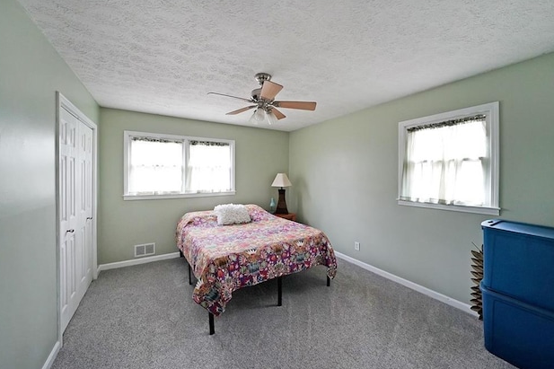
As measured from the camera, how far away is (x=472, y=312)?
2.33m

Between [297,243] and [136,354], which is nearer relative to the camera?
[136,354]

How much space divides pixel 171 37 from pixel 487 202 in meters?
3.31

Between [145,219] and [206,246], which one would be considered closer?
[206,246]

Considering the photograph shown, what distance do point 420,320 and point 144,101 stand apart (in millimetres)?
4294

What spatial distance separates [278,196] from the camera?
5010 millimetres

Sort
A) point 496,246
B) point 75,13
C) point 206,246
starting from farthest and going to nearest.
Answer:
point 206,246 > point 496,246 > point 75,13

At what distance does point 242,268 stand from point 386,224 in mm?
2165

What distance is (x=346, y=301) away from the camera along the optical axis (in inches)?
104

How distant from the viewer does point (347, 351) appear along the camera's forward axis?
1.88 metres

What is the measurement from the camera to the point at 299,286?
2.97 metres

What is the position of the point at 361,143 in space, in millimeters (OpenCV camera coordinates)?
(1356, -662, 3578)

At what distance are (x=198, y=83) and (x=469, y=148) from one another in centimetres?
309

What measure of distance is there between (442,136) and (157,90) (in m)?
3.51

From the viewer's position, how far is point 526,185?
79.9 inches

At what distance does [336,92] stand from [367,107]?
89 cm

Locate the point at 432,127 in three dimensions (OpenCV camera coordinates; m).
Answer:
(1.91, -0.70, 2.72)

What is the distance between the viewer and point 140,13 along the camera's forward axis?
4.87ft

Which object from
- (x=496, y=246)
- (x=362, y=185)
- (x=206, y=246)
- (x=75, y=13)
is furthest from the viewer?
(x=362, y=185)

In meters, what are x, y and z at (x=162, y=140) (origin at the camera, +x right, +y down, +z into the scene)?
(-1.98, -0.76, 3.92)

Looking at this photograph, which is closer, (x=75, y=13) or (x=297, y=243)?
(x=75, y=13)

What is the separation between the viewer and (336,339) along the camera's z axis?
2.01m

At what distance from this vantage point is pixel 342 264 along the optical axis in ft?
12.1
